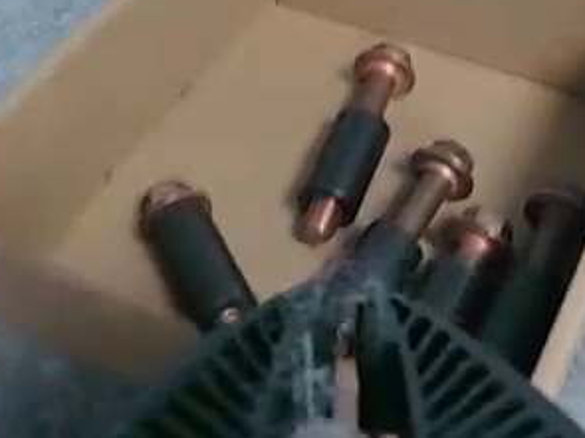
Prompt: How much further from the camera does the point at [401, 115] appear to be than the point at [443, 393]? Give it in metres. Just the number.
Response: 0.184

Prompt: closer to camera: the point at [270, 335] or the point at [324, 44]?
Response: point at [270, 335]

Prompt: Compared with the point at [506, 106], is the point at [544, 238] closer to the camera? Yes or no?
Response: yes

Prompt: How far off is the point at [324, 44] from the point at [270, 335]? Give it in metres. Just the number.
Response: 0.213

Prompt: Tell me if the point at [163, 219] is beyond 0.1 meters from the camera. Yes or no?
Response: yes

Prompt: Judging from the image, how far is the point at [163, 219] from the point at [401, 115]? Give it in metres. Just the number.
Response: 0.085

